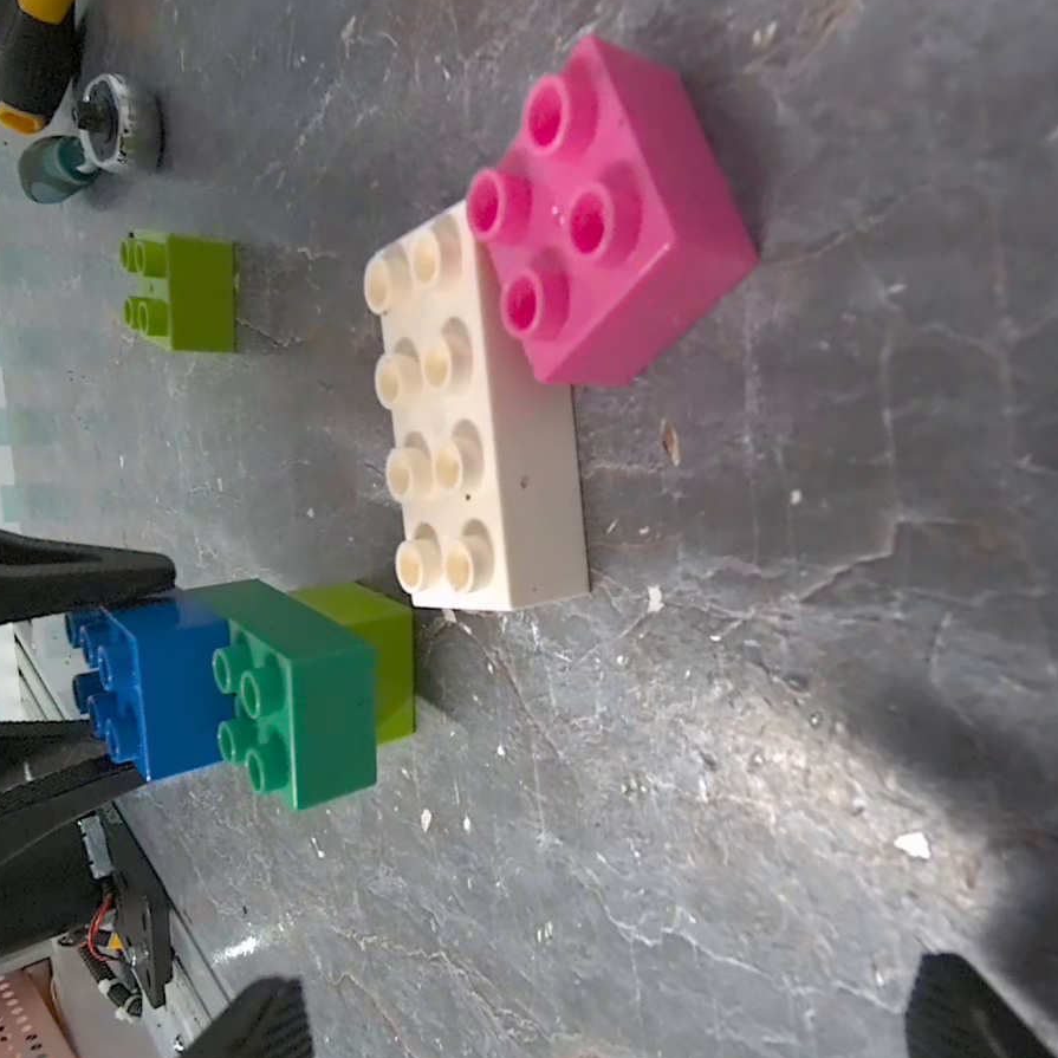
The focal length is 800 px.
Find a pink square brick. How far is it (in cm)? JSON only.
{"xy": [605, 219], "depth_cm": 10.4}
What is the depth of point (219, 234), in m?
0.26
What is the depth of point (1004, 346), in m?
0.09
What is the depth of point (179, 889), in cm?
39.8
